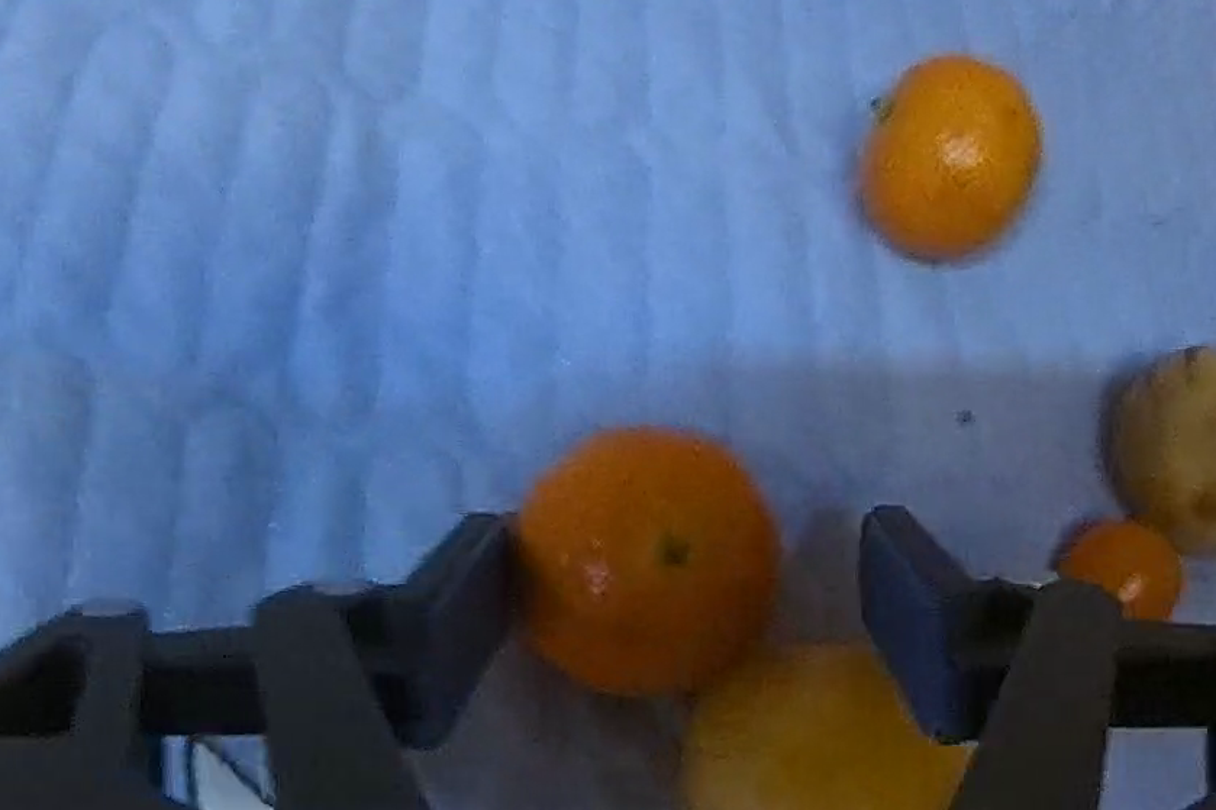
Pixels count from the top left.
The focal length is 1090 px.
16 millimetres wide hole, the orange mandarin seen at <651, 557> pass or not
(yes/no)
No
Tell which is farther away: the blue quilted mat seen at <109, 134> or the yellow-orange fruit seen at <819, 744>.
The blue quilted mat
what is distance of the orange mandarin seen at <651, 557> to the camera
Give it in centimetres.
Around 13.3 centimetres
